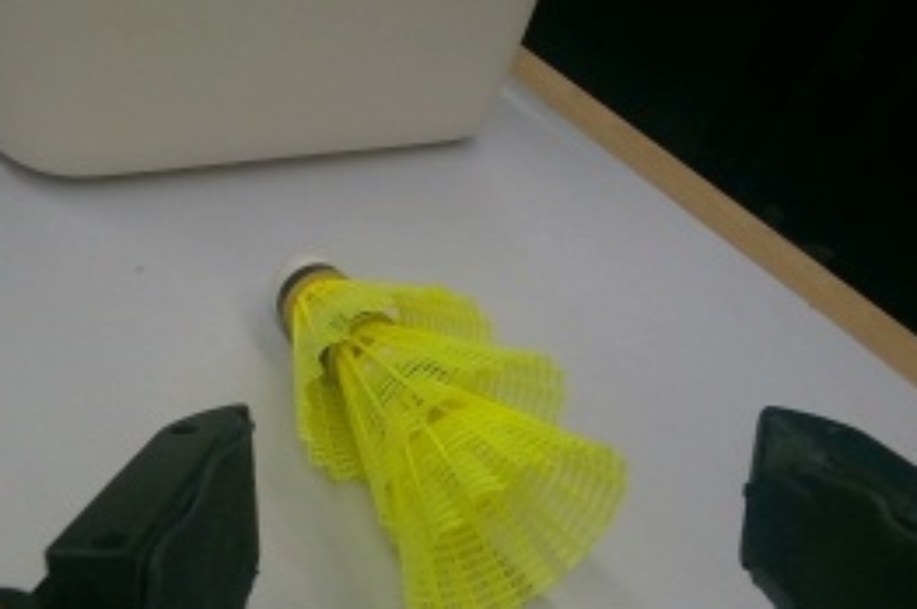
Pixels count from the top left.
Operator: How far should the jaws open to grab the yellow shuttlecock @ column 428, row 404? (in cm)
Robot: approximately 6.9 centimeters
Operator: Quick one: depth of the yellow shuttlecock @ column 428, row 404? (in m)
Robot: approximately 0.196 meters
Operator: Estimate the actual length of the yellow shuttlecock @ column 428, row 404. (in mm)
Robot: approximately 108 millimeters
